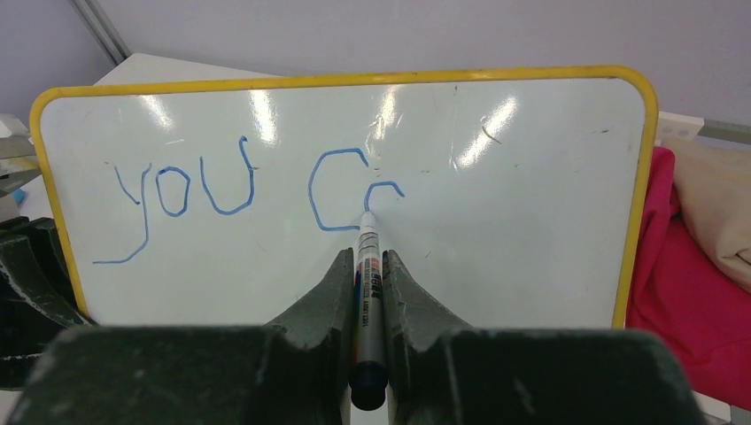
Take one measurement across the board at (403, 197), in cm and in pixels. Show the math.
True span: about 35.2 cm
Edge pixels: (50, 197), (643, 197)
Apparent span = 643 - 50 = 593 px
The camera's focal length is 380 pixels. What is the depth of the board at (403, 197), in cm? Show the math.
Depth = focal length * true span / apparent span = 380 * 35.2 / 593 = 22.6 cm
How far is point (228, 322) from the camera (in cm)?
25.6
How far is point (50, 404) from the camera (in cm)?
3.1
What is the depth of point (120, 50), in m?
0.732
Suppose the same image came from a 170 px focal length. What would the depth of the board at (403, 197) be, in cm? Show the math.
Depth = focal length * true span / apparent span = 170 * 35.2 / 593 = 10.1 cm
